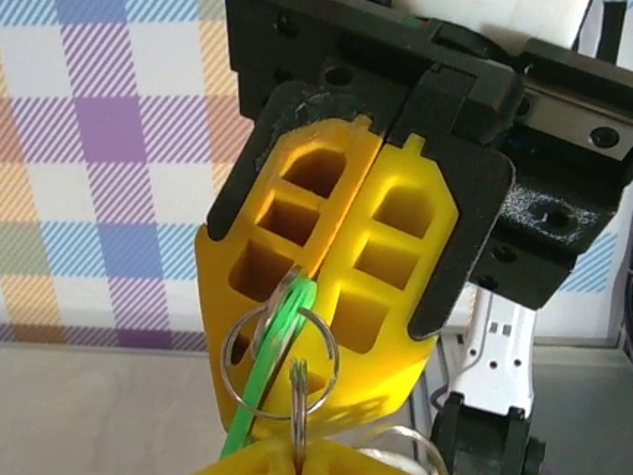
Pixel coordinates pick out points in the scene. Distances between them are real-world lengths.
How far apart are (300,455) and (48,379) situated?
30.06 inches

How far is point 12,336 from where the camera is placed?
35.59 inches

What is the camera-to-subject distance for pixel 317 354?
104mm

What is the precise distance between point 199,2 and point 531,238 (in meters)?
0.626

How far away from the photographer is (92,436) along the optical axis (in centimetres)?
64.2

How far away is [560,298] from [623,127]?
0.728 m

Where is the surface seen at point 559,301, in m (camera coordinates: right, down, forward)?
(0.332, 0.089, 0.795)

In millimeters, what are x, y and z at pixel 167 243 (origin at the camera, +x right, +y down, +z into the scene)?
(-213, 9, 812)

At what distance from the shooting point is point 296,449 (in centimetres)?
8.3

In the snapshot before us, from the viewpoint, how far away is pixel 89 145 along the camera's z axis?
2.501 ft

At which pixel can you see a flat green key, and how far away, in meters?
(269,350), 0.096 meters

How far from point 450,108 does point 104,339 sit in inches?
34.47

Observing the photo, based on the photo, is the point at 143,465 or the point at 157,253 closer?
the point at 143,465

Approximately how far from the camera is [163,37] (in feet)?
2.286

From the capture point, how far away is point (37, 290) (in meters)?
0.862

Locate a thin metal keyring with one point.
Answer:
[298,408]

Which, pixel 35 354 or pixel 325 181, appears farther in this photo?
pixel 35 354

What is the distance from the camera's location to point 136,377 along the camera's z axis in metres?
0.744
